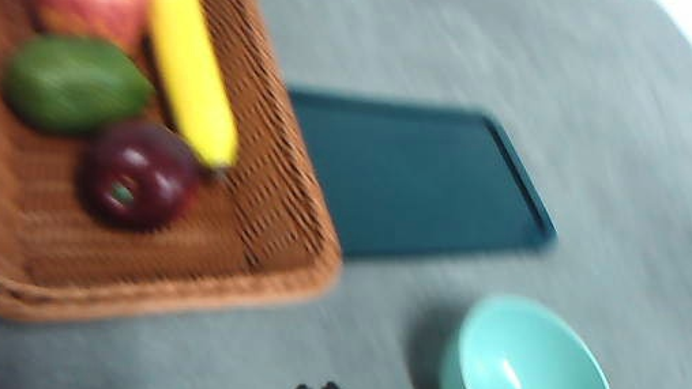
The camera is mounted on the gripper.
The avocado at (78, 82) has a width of 6 cm.
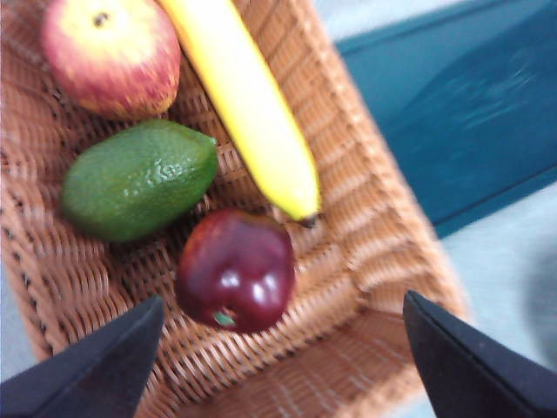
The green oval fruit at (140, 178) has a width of 5 cm.
